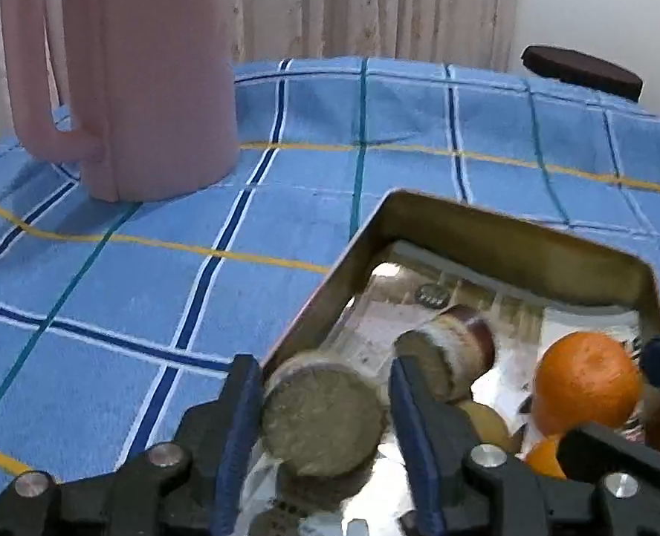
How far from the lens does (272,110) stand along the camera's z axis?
39.7cm

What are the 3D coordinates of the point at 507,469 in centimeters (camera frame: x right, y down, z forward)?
(3.2, 3.7, 7.3)

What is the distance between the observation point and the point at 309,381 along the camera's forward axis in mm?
111

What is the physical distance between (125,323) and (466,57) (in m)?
2.14

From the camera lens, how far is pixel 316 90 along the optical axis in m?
0.39

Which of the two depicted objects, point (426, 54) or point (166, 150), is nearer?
point (166, 150)

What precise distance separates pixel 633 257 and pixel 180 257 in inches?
9.67

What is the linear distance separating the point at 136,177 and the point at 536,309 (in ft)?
0.89

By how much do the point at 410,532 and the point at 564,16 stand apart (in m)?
2.71

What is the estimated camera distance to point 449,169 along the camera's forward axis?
34.6 cm

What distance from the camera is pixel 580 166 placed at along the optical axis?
35.2cm

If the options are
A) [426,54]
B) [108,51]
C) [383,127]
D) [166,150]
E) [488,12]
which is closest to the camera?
[108,51]

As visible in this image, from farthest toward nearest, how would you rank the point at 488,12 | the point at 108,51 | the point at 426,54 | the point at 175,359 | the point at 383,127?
the point at 488,12 > the point at 426,54 > the point at 383,127 > the point at 108,51 > the point at 175,359

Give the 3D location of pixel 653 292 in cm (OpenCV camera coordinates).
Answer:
(15.4, 1.3, 17.8)

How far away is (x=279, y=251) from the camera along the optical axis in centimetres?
26.1

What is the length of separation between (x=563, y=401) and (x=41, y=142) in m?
0.30

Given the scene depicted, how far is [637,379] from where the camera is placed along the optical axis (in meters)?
0.15

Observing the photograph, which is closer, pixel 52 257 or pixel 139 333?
pixel 139 333

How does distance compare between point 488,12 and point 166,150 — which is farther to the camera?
point 488,12

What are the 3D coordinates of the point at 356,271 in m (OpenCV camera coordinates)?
(0.013, 0.002, 0.224)

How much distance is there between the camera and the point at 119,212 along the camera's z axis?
0.965 feet

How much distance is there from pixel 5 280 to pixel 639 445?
304 millimetres

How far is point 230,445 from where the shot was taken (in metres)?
0.08
